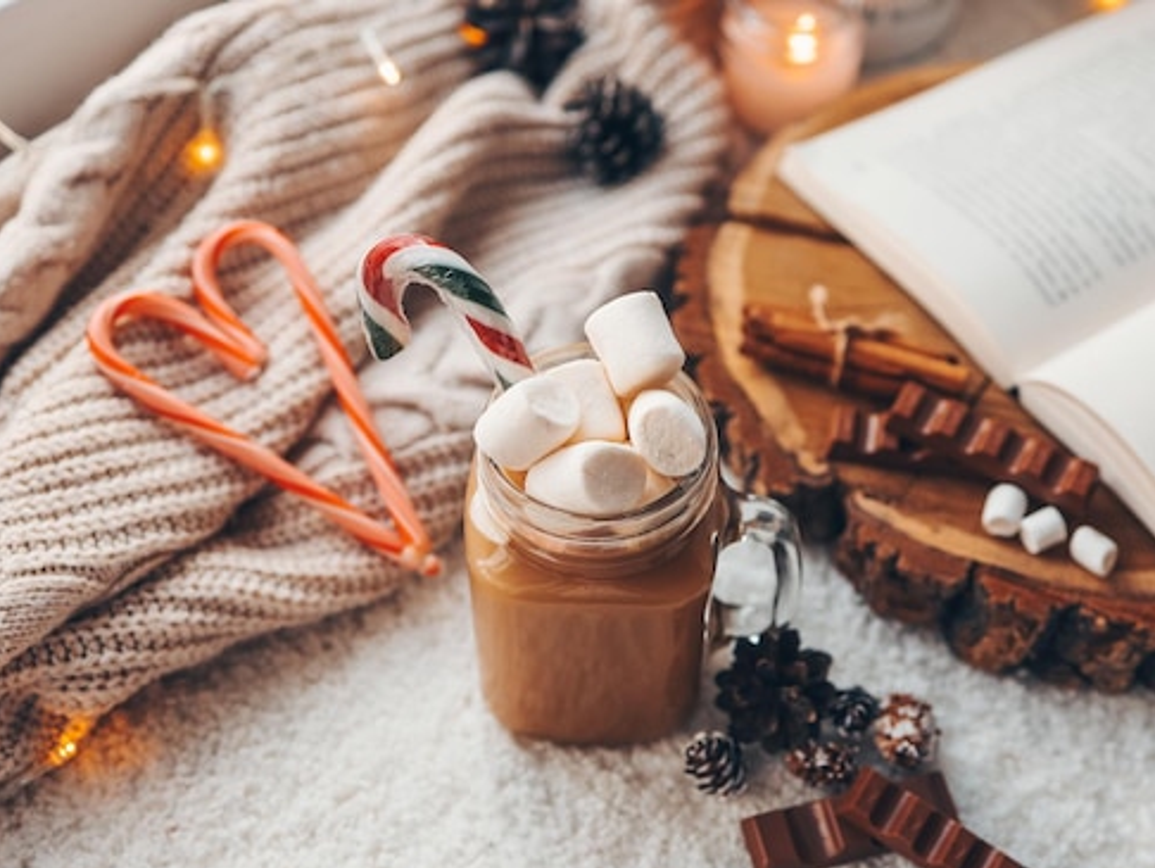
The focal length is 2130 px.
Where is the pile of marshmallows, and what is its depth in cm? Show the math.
Location: (600, 417)
Edge pixels: (524, 486), (680, 348)
Size in the image = √((680 − 524)² + (486 − 348)²) = 208 px
True size ≈ 6.3 cm
Depth = focal length × true size / size in the image = 2130 × 6.3 / 208 = 64.5 cm
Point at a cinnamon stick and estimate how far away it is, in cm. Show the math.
Location: (854, 348)
Edge pixels: (742, 319), (970, 379)
Size in the image = √((970 − 742)² + (379 − 319)²) = 236 px
True size ≈ 8.6 cm
Depth = focal length × true size / size in the image = 2130 × 8.6 / 236 = 77.6 cm
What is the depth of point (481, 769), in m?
0.757
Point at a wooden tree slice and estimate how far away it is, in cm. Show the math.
Location: (928, 502)
Edge pixels: (699, 231), (1122, 688)
Size in the image = √((1122 − 699)² + (688 − 231)²) = 623 px
True size ≈ 22.2 cm
Depth = focal length × true size / size in the image = 2130 × 22.2 / 623 = 75.9 cm
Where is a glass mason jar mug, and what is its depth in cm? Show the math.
Location: (609, 593)
Edge pixels: (481, 674), (771, 502)
Size in the image = √((771 − 481)² + (674 − 502)²) = 337 px
True size ≈ 10.9 cm
Depth = focal length × true size / size in the image = 2130 × 10.9 / 337 = 68.9 cm
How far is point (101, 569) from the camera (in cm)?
72.4
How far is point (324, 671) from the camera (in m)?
0.777
